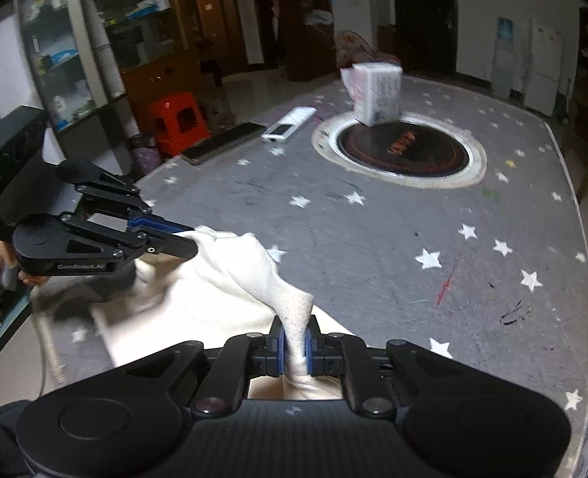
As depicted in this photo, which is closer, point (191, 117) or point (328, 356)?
point (328, 356)

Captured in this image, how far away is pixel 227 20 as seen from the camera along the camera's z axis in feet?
11.494

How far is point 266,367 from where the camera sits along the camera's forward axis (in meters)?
0.090

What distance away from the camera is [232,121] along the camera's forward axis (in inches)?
89.30

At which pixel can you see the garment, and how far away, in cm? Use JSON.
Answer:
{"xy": [217, 295], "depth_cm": 19.4}

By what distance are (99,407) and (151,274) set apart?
0.681 ft

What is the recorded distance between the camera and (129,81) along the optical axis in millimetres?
1545

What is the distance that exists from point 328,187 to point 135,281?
0.255 m

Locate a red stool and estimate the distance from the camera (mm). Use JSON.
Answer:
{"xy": [177, 121], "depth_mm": 1776}

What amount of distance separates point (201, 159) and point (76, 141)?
60.81 inches

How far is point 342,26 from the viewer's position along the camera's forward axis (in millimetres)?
3165

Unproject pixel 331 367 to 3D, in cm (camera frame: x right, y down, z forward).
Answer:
(1.3, 4.6, 9.3)

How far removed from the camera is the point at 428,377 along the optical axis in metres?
0.062

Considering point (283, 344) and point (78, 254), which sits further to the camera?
point (78, 254)

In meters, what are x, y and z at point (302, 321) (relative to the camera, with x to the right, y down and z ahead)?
(0.004, 0.036, 0.120)

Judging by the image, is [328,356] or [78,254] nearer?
[328,356]

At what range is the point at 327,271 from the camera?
262 mm

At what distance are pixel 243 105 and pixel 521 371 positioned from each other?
10.610 feet

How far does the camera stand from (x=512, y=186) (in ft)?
1.100
